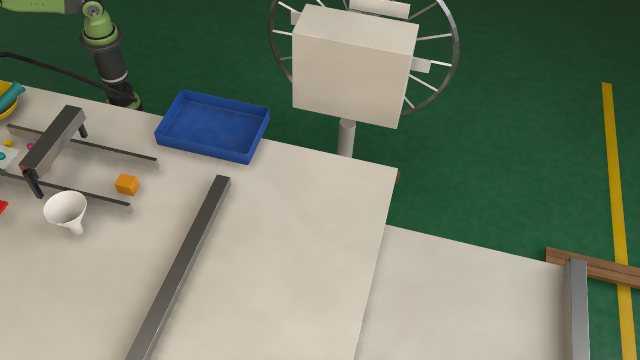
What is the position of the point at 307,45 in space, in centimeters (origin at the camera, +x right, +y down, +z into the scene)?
(-4.4, -47.3, 197.5)

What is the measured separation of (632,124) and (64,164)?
3096 millimetres

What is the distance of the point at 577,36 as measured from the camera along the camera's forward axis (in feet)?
12.697

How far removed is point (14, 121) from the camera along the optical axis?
6.949ft

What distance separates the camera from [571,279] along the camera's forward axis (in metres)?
1.727

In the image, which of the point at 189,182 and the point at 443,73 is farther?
the point at 443,73

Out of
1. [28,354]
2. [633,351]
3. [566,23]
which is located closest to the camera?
[28,354]

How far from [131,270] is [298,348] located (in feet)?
1.893

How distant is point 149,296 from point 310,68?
967mm

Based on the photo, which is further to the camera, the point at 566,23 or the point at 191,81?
the point at 566,23

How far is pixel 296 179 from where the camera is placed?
1.988 m

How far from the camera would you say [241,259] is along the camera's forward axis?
177.8cm

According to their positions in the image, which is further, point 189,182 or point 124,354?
point 189,182

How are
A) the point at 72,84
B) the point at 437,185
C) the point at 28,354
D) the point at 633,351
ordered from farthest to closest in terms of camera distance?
the point at 72,84, the point at 437,185, the point at 633,351, the point at 28,354

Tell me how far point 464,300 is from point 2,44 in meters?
3.359

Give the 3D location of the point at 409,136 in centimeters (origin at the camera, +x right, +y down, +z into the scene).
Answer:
(51.4, -25.0, 322.5)

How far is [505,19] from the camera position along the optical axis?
3.966 m

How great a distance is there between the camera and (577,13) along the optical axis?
13.258 ft

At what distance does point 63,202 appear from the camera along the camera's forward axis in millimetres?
1771

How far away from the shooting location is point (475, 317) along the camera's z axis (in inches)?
67.01

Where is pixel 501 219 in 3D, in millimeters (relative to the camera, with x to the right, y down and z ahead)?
(931, 203, 2880)

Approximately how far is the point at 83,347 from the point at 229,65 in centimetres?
231.3

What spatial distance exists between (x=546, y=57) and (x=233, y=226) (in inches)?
108.38
